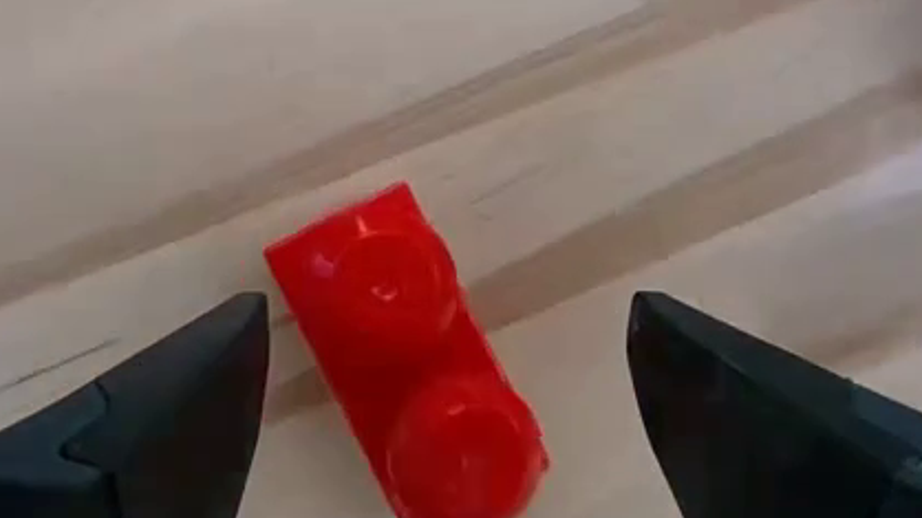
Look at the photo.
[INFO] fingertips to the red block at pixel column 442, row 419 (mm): 18
